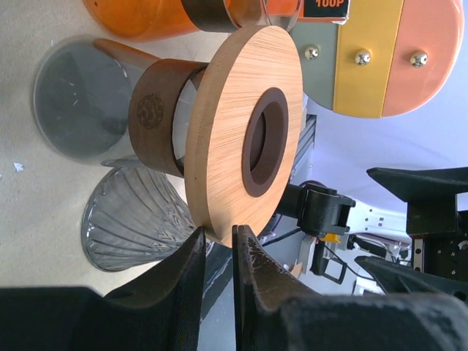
Estimate the camera's range to the orange carafe at <140, 20>. I need it in cm. 24.6
In this wrist-cam shot, is the orange carafe at <140, 20> right of the fingers? Nope
